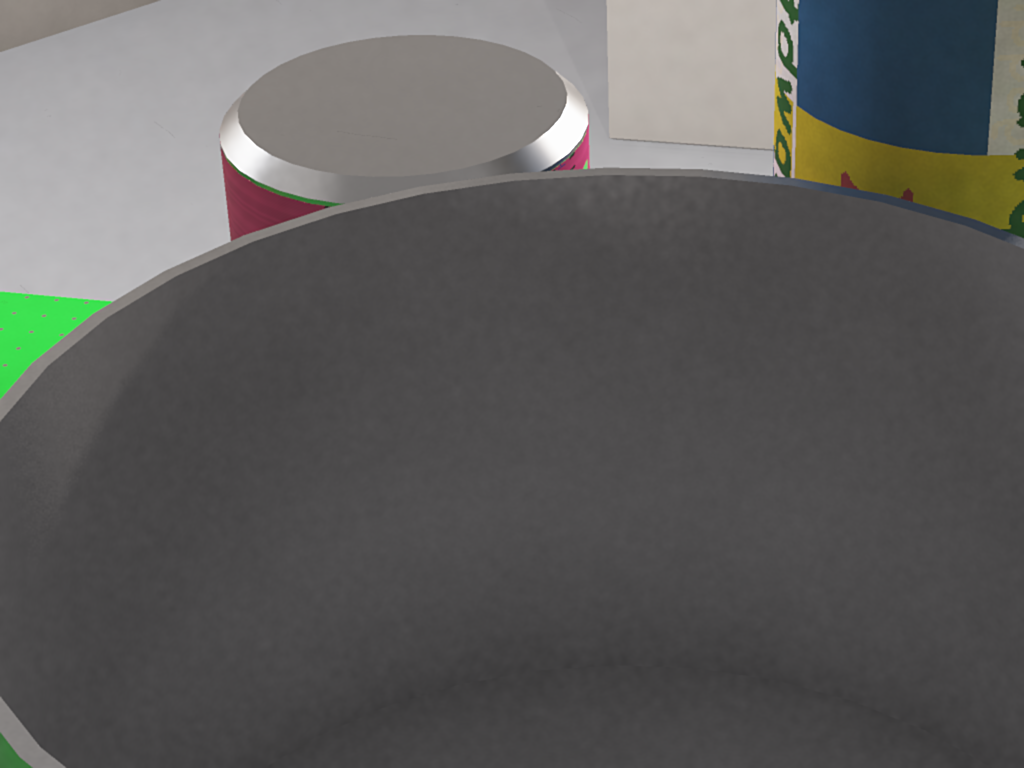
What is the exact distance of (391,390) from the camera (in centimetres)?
46.5

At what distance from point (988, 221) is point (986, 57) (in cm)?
3.3

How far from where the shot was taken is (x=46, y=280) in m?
2.600

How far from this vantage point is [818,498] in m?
0.475

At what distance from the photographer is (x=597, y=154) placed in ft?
9.194

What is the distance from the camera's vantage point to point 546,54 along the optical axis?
9.982 feet

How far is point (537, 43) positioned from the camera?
10.078 feet

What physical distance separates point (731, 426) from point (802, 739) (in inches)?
2.54

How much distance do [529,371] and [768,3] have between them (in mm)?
2280

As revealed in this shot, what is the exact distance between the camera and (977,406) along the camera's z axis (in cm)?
44.4

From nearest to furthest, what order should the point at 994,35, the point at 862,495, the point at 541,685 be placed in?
1. the point at 994,35
2. the point at 862,495
3. the point at 541,685

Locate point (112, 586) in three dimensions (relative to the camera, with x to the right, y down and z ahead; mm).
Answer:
(-70, 35, 431)

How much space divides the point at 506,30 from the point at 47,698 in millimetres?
2745

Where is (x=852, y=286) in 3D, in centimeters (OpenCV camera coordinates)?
(6.2, -1.8, 44.9)

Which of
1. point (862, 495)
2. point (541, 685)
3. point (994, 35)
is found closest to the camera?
point (994, 35)

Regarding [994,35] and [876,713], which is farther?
[876,713]

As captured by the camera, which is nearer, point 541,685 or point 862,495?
point 862,495

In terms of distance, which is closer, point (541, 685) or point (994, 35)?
point (994, 35)

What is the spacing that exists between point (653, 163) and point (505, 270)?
233.5cm

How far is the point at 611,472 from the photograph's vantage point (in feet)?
1.588

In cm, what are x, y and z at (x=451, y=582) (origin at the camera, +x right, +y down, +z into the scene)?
(-1.2, 3.9, 49.1)

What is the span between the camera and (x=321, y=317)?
1.477 ft

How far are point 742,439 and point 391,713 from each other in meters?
0.091
